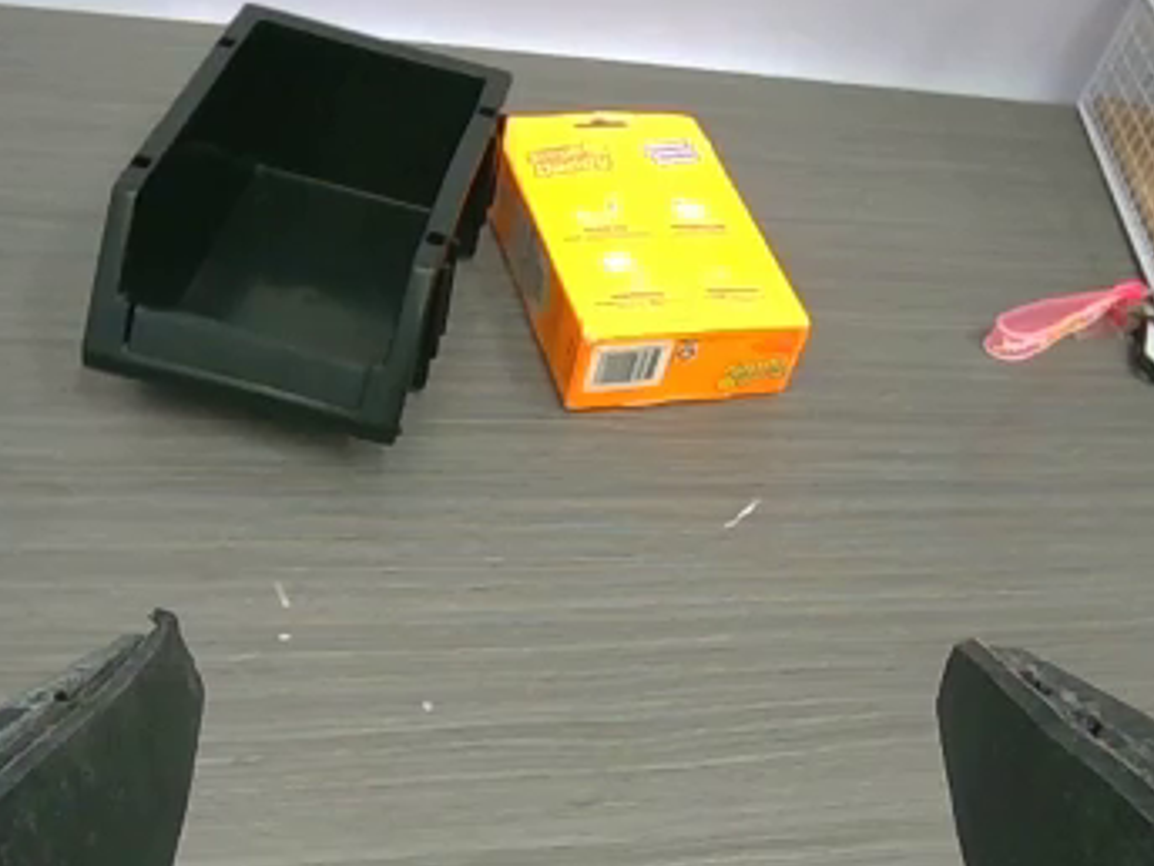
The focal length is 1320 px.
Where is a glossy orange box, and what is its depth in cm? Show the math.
Pixel: (652, 283)
Edge pixels: (511, 267), (765, 245)
Apparent size = sqrt((765 - 511)**2 + (267 - 245)**2) = 255 px
True size ~ 11.2 cm
Distance from the camera = focal length * true size / apparent size = 1320 * 11.2 / 255 = 58.0 cm
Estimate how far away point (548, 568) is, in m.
0.496
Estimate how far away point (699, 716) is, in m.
0.467
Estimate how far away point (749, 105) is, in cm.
73.2
